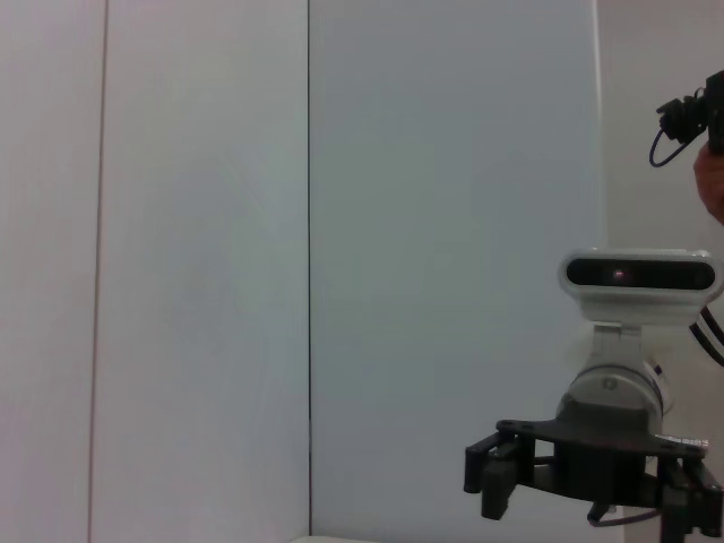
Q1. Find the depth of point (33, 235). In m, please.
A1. 0.536 metres

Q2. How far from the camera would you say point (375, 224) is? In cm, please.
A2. 91.2 centimetres

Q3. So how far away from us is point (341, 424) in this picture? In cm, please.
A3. 91.6 centimetres

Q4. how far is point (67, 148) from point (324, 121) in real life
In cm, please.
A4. 43.4 centimetres

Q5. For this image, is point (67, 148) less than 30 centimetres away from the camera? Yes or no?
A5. No

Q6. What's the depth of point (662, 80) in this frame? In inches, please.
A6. 58.0 inches

